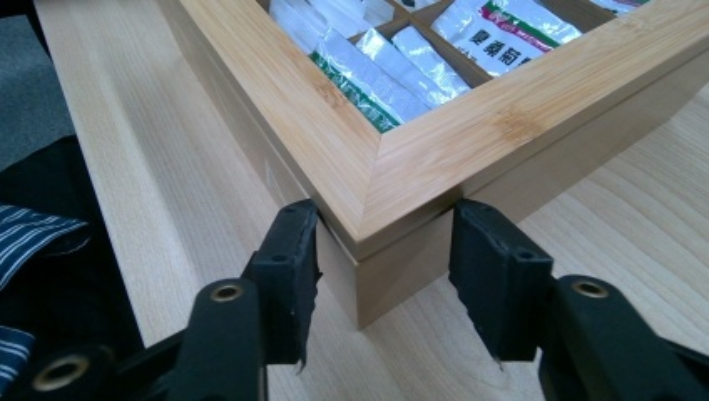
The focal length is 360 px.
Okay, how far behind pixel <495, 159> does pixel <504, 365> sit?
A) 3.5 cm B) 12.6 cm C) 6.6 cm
C) 6.6 cm
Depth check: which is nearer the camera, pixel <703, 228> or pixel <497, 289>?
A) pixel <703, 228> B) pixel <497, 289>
B) pixel <497, 289>
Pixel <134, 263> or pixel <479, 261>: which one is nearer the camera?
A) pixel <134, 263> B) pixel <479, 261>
B) pixel <479, 261>
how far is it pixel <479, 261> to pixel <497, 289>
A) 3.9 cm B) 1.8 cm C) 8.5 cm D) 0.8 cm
D) 0.8 cm
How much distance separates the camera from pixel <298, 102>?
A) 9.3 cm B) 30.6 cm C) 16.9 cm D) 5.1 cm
A) 9.3 cm
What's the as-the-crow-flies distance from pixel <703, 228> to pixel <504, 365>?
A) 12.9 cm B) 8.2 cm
A) 12.9 cm
